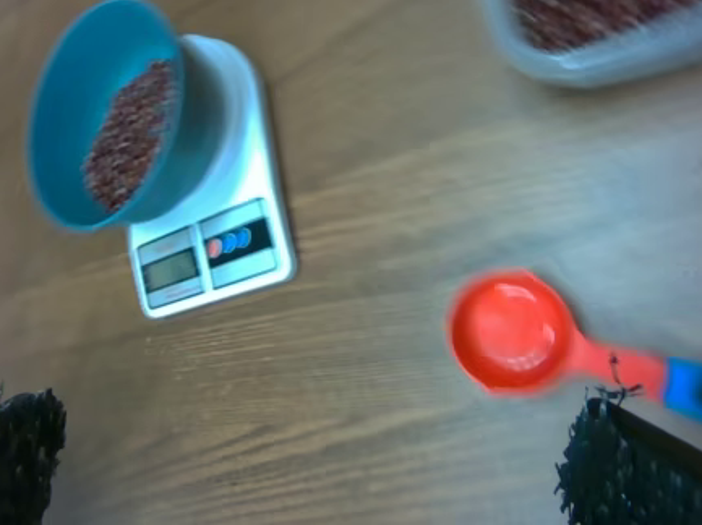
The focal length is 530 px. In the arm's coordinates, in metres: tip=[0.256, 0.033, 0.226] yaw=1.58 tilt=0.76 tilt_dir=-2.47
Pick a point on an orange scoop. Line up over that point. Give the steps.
Orange scoop: pixel (522, 347)
Going straight down, the gripper lands at: (527, 347)
Gap right in the image ≈ -0.002 m
Gap up in the image ≈ 0.000 m
Image right, in the arm's axes = (cos(yaw), sin(yaw)) = (cos(1.58), sin(1.58)) = (-0.009, 1.000)
Image up, in the arm's axes = (-sin(yaw), cos(yaw)) = (-1.000, -0.009)
Move = gap right × image right + gap up × image up = -0.002 × (-0.009, 1.000) + 0.000 × (-1.000, -0.009) = (0.000, -0.002) m
New position = tip + move = (0.256, 0.033) + (0.000, -0.002) = (0.256, 0.031) m
Distance to move = √(0.000² + (-0.002)²) = 0.002 m
Already lined up (within 0.02 m)? 0.002 < 0.02, so yes
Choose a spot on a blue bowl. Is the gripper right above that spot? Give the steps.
Blue bowl: pixel (119, 36)
Going straight down, the gripper lands at: (527, 347)
Gap right in the image ≈ -0.279 m
Gap up in the image ≈ 0.230 m
Image right, in the arm's axes = (cos(yaw), sin(yaw)) = (cos(1.58), sin(1.58)) = (-0.009, 1.000)
Image up, in the arm's axes = (-sin(yaw), cos(yaw)) = (-1.000, -0.009)
Move = gap right × image right + gap up × image up = -0.279 × (-0.009, 1.000) + 0.230 × (-1.000, -0.009) = (-0.227, -0.281) m
New position = tip + move = (0.256, 0.033) + (-0.227, -0.281) = (0.029, -0.248) m
Distance to move = √((-0.227)² + (-0.281)²) = 0.361 m
Lined up (within 0.02 m)? 0.361 ≥ 0.02, so no
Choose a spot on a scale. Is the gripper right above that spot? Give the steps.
Scale: pixel (213, 251)
Going straight down, the gripper lands at: (527, 347)
Gap right in the image ≈ -0.227 m
Gap up in the image ≈ 0.064 m
Image right, in the arm's axes = (cos(yaw), sin(yaw)) = (cos(1.58), sin(1.58)) = (-0.009, 1.000)
Image up, in the arm's axes = (-sin(yaw), cos(yaw)) = (-1.000, -0.009)
Move = gap right × image right + gap up × image up = -0.227 × (-0.009, 1.000) + 0.064 × (-1.000, -0.009) = (-0.062, -0.228) m
New position = tip + move = (0.256, 0.033) + (-0.062, -0.228) = (0.194, -0.195) m
Distance to move = √((-0.062)² + (-0.228)²) = 0.236 m
Lined up (within 0.02 m)? 0.236 ≥ 0.02, so no
